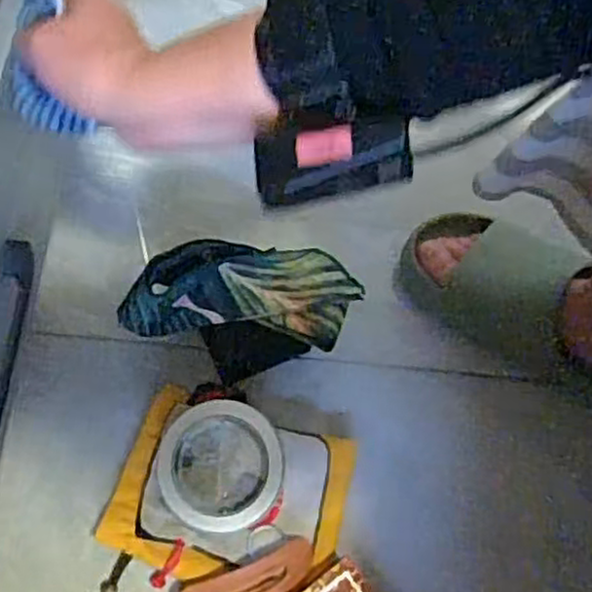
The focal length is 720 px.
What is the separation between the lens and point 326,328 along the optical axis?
55.4cm

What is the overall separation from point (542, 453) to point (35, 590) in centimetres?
39.6

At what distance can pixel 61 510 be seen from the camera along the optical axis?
54.1 centimetres

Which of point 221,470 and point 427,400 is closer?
point 221,470

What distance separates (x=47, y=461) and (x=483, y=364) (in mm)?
364

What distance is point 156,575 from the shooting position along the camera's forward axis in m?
0.521

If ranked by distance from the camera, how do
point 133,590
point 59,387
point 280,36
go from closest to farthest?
1. point 280,36
2. point 133,590
3. point 59,387

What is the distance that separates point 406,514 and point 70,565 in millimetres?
252

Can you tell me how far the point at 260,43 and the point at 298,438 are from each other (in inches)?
12.69

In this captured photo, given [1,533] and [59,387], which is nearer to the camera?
[1,533]

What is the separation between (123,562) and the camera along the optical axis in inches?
20.65

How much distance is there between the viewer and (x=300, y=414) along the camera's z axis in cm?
58.1

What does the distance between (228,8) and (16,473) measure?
0.538 metres

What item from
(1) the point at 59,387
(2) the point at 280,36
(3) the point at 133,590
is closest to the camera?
(2) the point at 280,36

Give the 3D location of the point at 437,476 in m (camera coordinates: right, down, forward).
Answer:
(0.111, 0.141, 0.577)

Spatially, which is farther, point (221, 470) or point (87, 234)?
point (87, 234)

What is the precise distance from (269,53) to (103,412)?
0.361 meters

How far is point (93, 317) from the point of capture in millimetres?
605

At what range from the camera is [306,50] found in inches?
12.61

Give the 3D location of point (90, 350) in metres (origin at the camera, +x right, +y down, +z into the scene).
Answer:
(-0.173, 0.045, 0.599)

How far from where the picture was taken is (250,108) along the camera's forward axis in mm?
329

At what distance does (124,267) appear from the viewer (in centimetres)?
63.7

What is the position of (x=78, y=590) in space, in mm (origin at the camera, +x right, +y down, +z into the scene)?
(-155, 209, 515)
